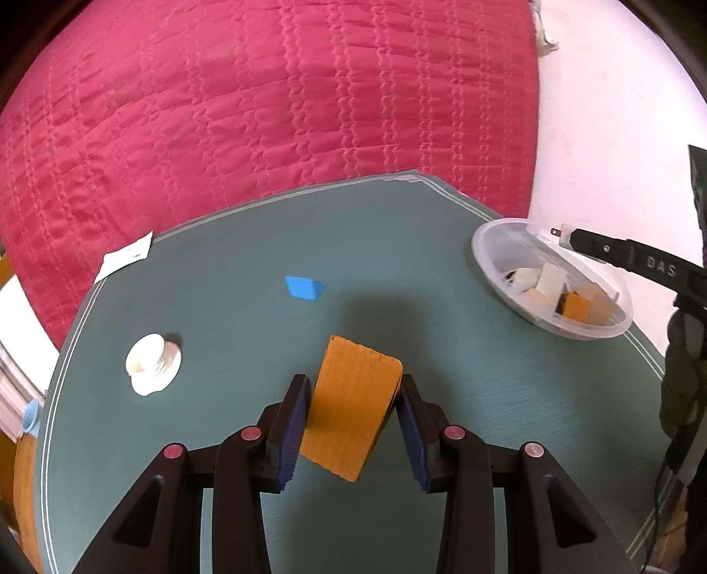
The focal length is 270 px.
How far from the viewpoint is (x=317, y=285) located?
0.895 ft

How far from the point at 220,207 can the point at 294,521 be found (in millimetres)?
573

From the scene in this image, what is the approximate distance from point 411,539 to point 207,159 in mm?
640

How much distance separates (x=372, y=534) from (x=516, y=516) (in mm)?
112

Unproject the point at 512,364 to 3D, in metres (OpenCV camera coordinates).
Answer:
(0.134, 0.047, 0.201)

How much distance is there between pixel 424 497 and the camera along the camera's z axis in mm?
136

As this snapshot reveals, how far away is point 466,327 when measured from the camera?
235mm

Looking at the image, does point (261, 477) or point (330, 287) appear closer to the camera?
point (261, 477)

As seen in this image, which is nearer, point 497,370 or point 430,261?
point 497,370

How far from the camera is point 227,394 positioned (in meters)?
0.20

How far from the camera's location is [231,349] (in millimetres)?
233

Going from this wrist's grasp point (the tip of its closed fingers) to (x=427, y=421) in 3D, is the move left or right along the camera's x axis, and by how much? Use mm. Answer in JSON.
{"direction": "right", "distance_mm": 24}

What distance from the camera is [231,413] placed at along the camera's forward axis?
184 millimetres

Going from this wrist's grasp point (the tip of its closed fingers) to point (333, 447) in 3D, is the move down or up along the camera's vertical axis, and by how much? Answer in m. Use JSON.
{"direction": "down", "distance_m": 0.020}

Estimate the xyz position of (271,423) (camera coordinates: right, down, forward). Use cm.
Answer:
(-2.7, 3.7, 8.1)

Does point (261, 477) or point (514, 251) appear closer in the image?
point (261, 477)

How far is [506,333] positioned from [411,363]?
0.325 ft

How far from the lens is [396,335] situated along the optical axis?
0.23 m

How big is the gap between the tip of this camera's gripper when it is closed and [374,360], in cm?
3.9

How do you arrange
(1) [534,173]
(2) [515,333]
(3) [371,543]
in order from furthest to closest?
(1) [534,173], (2) [515,333], (3) [371,543]

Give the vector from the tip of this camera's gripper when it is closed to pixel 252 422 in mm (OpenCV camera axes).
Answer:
(-76, 49, 49)

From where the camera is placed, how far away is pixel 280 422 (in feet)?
0.27

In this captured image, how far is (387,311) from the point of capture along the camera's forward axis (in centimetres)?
25.8

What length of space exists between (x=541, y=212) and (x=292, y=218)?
2.905 feet

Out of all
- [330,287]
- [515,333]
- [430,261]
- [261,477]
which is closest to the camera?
[261,477]

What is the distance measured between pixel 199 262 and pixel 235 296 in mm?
126

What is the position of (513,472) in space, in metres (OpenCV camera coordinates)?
(0.047, 0.048, 0.059)
